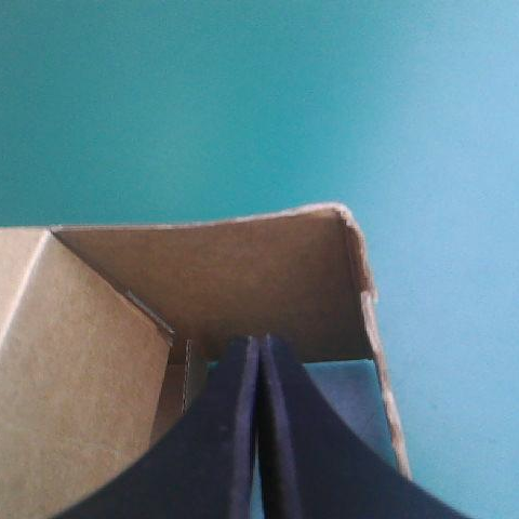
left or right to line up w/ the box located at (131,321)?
left
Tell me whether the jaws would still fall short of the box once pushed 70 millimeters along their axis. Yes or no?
yes
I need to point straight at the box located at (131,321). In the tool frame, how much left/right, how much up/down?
left by 57 millimeters, down by 50 millimeters
